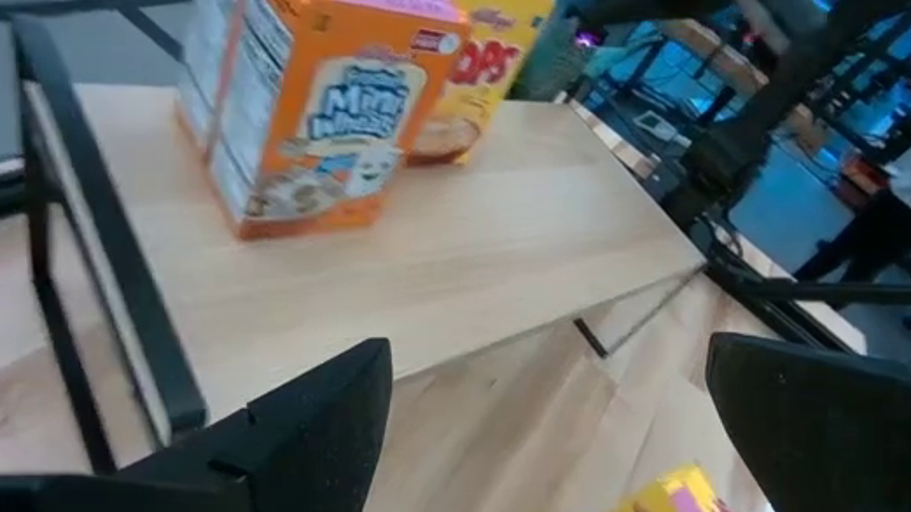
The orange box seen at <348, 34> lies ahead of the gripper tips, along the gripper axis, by 11.7 cm.
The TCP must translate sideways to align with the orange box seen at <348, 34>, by 6.2 cm to the left.
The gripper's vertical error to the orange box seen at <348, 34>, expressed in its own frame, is 6.4 cm up.
